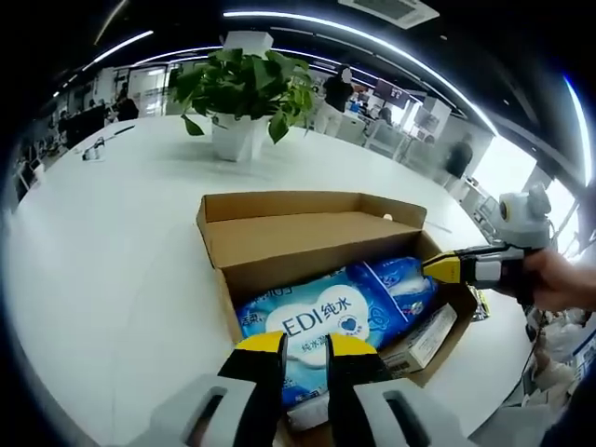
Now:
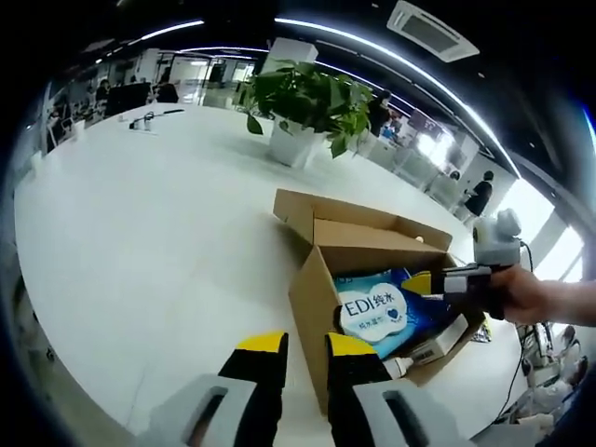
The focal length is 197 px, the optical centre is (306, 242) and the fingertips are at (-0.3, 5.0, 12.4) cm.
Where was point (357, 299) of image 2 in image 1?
[299, 314]
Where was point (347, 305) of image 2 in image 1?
[286, 324]
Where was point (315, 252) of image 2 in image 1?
[218, 276]
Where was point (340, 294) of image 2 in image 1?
[275, 312]
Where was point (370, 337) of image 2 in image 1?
[315, 361]
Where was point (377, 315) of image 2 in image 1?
[326, 330]
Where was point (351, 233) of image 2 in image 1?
[289, 231]
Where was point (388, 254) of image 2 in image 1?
[338, 250]
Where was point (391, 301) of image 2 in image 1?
[346, 308]
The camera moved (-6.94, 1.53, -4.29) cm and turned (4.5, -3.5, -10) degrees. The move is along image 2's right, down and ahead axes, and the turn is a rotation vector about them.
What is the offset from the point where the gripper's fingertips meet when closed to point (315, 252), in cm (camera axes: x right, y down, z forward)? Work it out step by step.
In image 1: (218, 276)
Lens distortion: small
Corrected for the turn = (218, 276) rotated by (-4.5, 3.5, 10) degrees = (225, 276)
Parallax in x = 225 − 315 = -90 px
Pixels from centre = 225 − 306 = -81 px
Depth = (focal length × move right − pixels from centre × move ahead) ÷ parallax = (197 × (-6.94) − (-81) × (-4.29)) ÷ (-90) = (-1367.18 − 347.49) ÷ (-90) = -1714.67 ÷ (-90) = 19.1 cm
Right of the camera = (x − centre x) × depth ÷ focal length = (315 − 306) × 19.1 ÷ 197 = 0.9 cm
Down from the camera = (y − centre y) × depth ÷ focal length = (252 − 242) × 19.1 ÷ 197 = 1.0 cm
Offset = (right, down, depth) − fingertips = (0.9, 1.0, 19.1) − (-0.3, 5.0, 12.4) = (1.2, -4.0, 6.7) cm
Between the fingers? no
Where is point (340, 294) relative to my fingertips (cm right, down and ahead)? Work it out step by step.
In image 1: (275, 312)
Lens distortion: small
Corrected for the turn = (275, 312) rotated by (-4.5, 3.5, 10) degrees = (273, 323)
Parallax in x = 273 − 340 = -67 px
Pixels from centre = 273 − 306 = -33 px
Depth = (focal length × move right − pixels from centre × move ahead) ÷ parallax = (197 × (-6.94) − (-33) × (-4.29)) ÷ (-67) = (-1367.18 − 141.57) ÷ (-67) = -1508.75 ÷ (-67) = 22.5 cm
Right of the camera ≈ 4.0 cm
Down from the camera ≈ 6.2 cm
Offset = (right, down, depth) − fingertips = (4.0, 6.2, 22.5) − (-0.3, 5.0, 12.4) = (4.3, 1.2, 10.1) cm
Between the fingers? no
